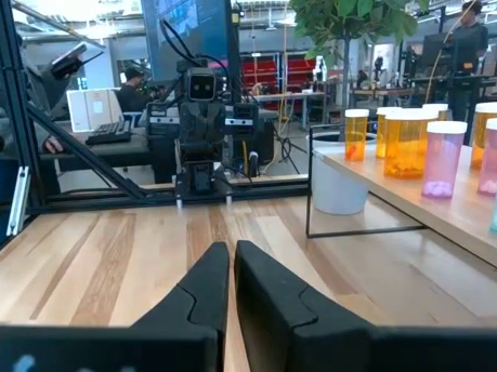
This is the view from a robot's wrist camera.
Relative to the jaws and in their own frame, the white cap near (437, 128) is 20 centimeters right, 0 centimeters up and 21 centimeters forward.
